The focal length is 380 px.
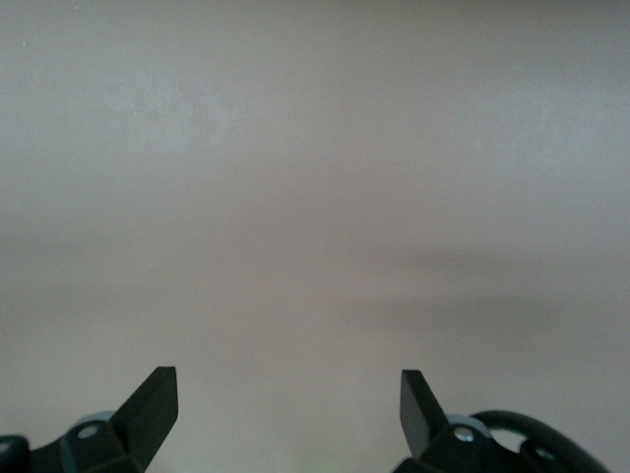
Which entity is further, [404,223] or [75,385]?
[75,385]

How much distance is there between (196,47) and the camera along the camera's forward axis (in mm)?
535

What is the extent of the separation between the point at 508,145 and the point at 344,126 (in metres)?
0.239

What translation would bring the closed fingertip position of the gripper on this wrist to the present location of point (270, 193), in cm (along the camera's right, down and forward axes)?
(-5.9, -12.6, 40.3)

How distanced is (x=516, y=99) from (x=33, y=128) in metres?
0.703

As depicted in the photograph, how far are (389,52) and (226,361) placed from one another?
0.528m

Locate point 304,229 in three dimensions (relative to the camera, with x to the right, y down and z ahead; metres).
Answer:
(-0.019, -0.013, 0.575)

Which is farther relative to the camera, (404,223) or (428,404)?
(404,223)

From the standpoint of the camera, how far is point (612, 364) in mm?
598

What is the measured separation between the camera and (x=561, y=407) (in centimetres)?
61.2

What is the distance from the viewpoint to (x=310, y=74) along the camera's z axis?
21.14 inches

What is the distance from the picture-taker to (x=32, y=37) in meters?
0.537

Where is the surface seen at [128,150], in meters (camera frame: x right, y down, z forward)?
(-0.281, -0.130, 0.562)

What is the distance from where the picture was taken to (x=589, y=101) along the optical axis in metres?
0.533

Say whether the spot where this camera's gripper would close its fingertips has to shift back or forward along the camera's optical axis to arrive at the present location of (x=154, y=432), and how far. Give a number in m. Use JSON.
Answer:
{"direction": "back", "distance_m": 0.036}

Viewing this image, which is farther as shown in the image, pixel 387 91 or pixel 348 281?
pixel 348 281

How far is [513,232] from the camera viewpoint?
1.861 feet

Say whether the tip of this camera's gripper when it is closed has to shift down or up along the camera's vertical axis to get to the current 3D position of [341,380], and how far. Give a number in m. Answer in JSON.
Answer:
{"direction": "down", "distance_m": 0.172}

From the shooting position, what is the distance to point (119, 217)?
1.902ft

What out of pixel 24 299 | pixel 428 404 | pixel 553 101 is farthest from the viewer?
pixel 24 299

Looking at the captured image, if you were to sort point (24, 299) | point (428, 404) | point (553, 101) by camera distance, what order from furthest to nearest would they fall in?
point (24, 299)
point (553, 101)
point (428, 404)

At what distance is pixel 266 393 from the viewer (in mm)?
624

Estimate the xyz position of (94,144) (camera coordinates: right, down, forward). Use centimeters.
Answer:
(-33.1, -13.9, 56.1)

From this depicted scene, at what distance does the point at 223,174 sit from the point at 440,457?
52.1 centimetres

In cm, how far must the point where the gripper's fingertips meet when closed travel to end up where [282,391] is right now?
50.0

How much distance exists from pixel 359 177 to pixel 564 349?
42.3 centimetres

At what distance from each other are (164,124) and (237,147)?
4.39 inches
